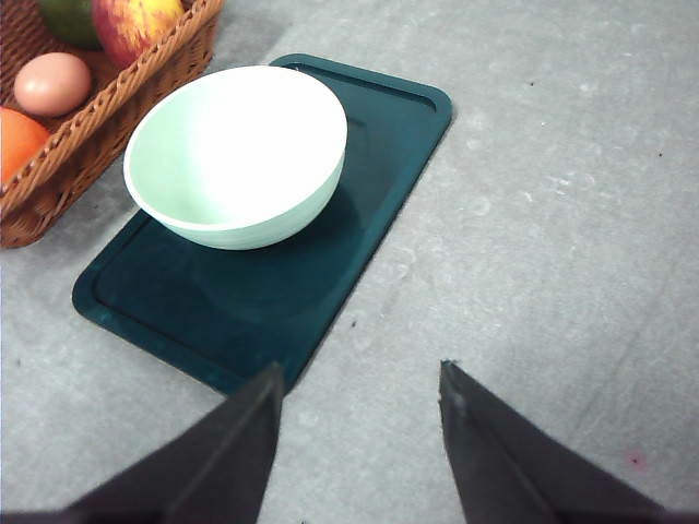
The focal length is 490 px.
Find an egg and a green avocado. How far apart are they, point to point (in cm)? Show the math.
Egg: pixel (51, 84), depth ≈ 37.3 cm
Green avocado: pixel (63, 26), depth ≈ 40.7 cm
Difference in the image plane ≈ 6.2 cm
Depth difference = 40.7 − 37.3 = 3.4 cm
Distance = √(difference in the image plane² + depth difference²) = √(6.2² + 3.4²) = 7.1 cm
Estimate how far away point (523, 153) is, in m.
0.350
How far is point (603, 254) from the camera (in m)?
0.302
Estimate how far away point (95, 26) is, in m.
0.376
